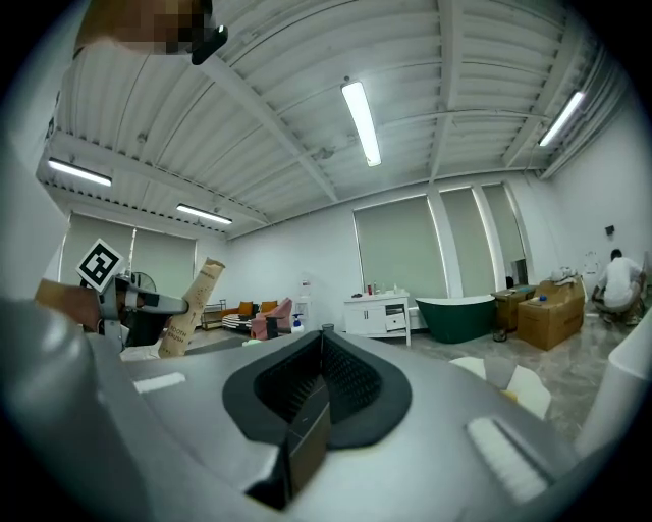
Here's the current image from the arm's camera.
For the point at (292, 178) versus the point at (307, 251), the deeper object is the point at (307, 251).
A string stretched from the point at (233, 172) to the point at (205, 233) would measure 9.0 feet.
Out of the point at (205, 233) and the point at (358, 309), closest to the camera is the point at (358, 309).
